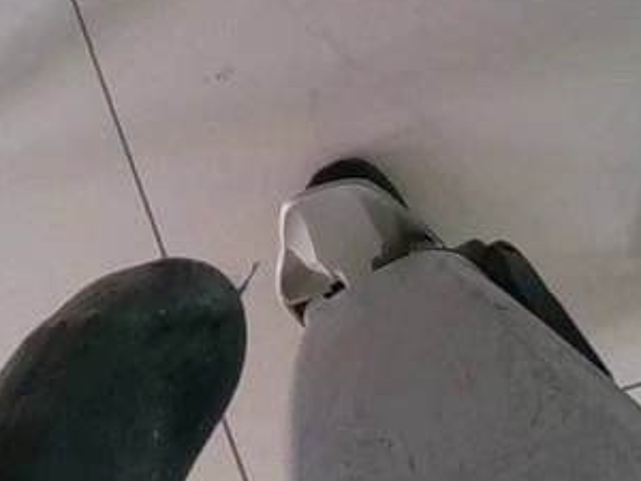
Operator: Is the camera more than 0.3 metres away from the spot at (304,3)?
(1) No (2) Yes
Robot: 2
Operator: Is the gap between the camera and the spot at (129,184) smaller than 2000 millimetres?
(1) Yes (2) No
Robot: 1
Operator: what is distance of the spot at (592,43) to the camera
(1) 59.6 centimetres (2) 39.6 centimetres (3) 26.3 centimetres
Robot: 1
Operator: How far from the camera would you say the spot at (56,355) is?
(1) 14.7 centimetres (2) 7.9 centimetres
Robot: 2
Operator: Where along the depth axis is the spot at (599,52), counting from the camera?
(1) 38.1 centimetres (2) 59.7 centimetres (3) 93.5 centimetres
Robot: 2
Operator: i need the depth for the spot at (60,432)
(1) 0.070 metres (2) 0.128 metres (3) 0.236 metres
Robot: 1
